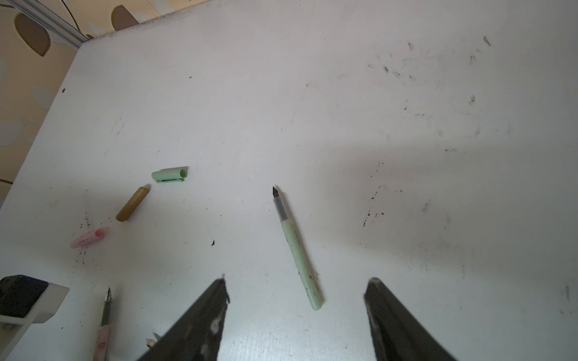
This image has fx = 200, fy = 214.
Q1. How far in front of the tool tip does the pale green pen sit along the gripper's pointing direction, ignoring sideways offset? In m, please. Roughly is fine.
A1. 0.09 meters

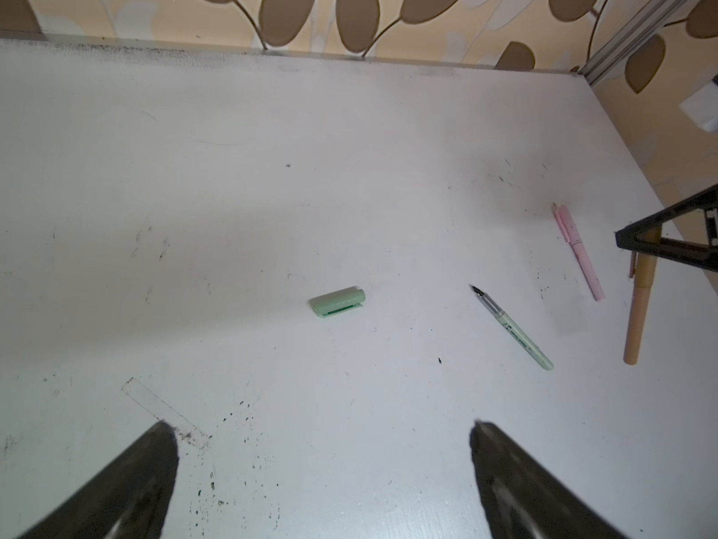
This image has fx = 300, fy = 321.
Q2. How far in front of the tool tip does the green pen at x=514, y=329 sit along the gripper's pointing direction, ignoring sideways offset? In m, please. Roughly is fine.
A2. 0.23 meters

